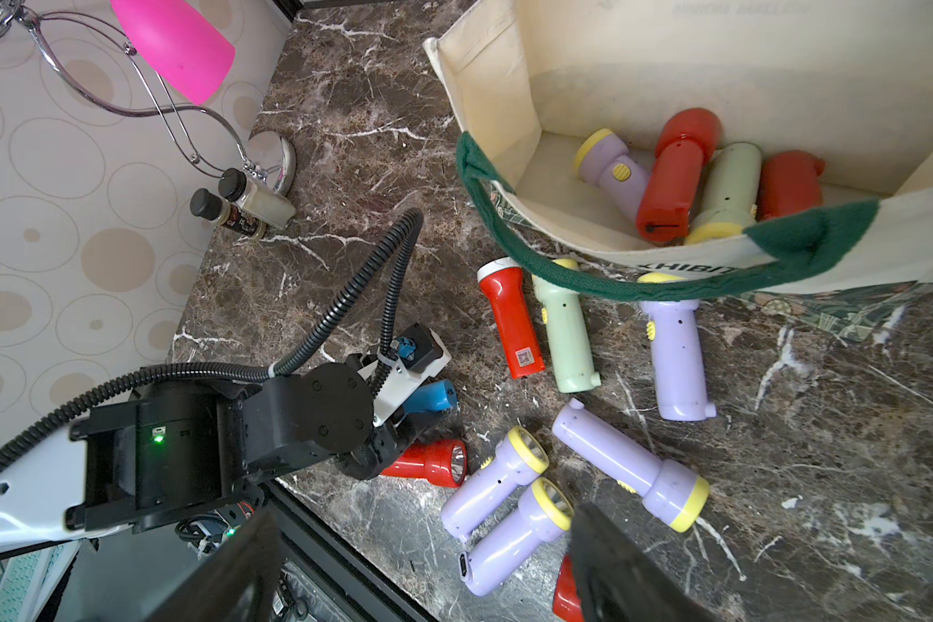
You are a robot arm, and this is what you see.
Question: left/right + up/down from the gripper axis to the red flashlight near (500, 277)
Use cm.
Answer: 7.7 centimeters right and 4.8 centimeters down

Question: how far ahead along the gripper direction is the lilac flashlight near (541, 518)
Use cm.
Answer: 15.6 centimeters

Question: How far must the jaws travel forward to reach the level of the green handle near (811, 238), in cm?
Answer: 7.7 centimeters

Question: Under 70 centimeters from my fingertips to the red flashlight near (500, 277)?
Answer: yes

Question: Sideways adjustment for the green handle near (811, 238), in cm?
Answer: 14.7 centimeters right

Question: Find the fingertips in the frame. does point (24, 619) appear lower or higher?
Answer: lower

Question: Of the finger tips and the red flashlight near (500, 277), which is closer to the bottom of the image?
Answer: the finger tips

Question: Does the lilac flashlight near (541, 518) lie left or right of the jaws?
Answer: right

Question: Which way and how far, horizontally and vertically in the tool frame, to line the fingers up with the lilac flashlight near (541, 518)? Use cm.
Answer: 10.2 centimeters right and 20.8 centimeters down

